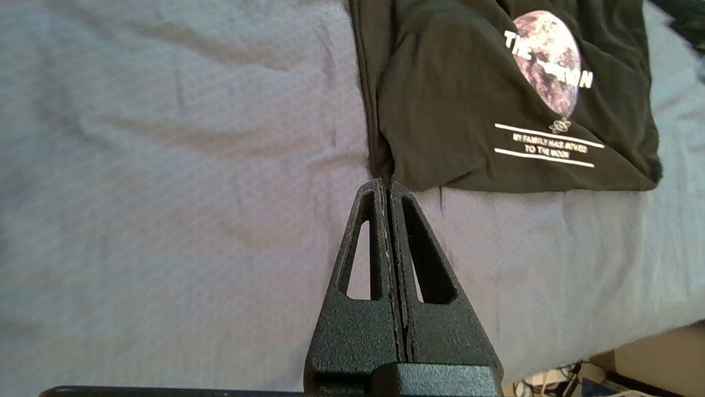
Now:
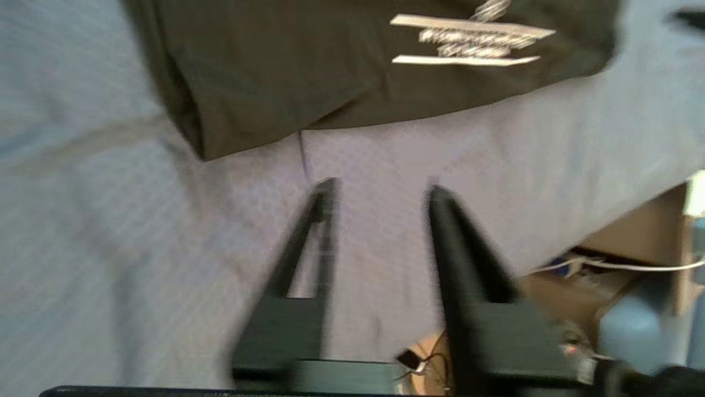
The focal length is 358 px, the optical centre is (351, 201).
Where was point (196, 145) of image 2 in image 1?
[386, 180]
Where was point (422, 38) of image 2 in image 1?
[515, 138]
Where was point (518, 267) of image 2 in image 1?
[585, 340]
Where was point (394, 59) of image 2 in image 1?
[495, 150]
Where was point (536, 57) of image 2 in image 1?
[591, 164]
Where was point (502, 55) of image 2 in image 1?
[567, 157]
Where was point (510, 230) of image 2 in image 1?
[578, 300]
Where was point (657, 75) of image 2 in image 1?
[696, 194]
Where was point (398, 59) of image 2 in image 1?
[497, 150]
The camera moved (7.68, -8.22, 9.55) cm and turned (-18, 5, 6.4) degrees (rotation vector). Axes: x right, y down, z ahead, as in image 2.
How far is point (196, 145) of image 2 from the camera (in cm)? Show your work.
Same point in image 1: (386, 180)
Lens distortion: small
With the camera's turn undone = (386, 180) rotated by (18, -5, -6.4) degrees = (347, 59)
Disparity in x = 347 − 196 = 151 px
Pixels from centre = 347 − 351 = -4 px
Depth = (focal length × move right − pixels from centre × move ahead) ÷ disparity = (358 × 7.68 − (-4) × 9.55) ÷ 151 = (2749.44 − (-38.2)) ÷ 151 = 2787.64 ÷ 151 = 18.5 cm
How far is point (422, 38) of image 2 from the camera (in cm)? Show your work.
Same point in image 1: (515, 138)
Lens distortion: small
With the camera's turn undone = (515, 138) rotated by (18, -5, -6.4) degrees = (480, -3)
Disparity in x = 480 − 422 = 58 px
Pixels from centre = 480 − 351 = 129 px
Depth = (focal length × move right − pixels from centre × move ahead) ÷ disparity = (358 × 7.68 − 129 × 9.55) ÷ 58 = (2749.44 − 1231.95) ÷ 58 = 1517.49 ÷ 58 = 26.2 cm
